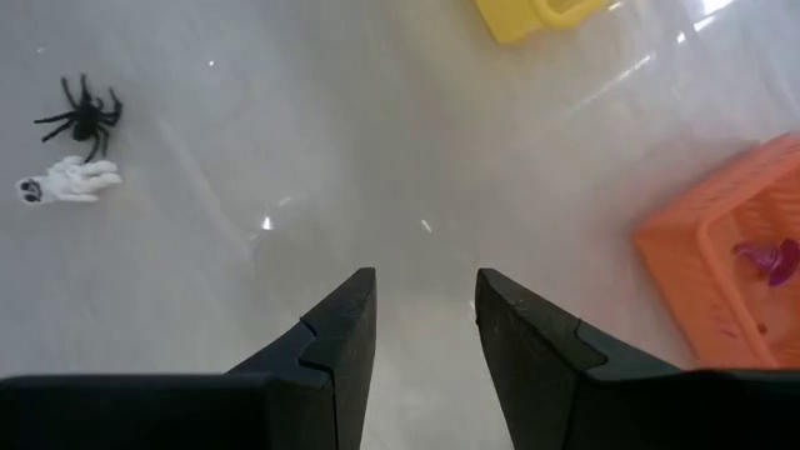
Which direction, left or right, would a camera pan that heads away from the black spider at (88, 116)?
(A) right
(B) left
(A) right
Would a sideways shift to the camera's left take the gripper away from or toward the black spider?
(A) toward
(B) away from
(A) toward
